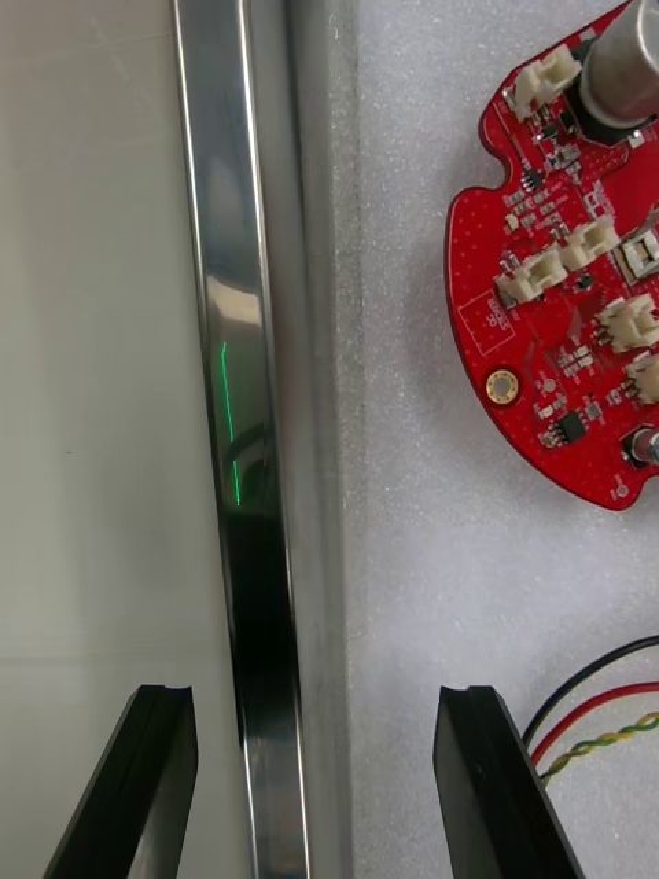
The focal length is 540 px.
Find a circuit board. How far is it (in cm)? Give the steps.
Position in the image: (578, 317)
Endpoints: (551, 47), (551, 481)
Apparent size = 481 - 47 = 434 px
Physical size ≈ 7.2 cm
Distance = focal length · physical size / apparent size = 540 · 7.2 / 434 = 9.0 cm
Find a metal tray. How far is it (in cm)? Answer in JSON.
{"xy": [253, 414], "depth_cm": 9.7}
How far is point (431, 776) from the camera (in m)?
0.13
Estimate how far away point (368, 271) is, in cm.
10.5
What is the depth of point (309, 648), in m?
0.11
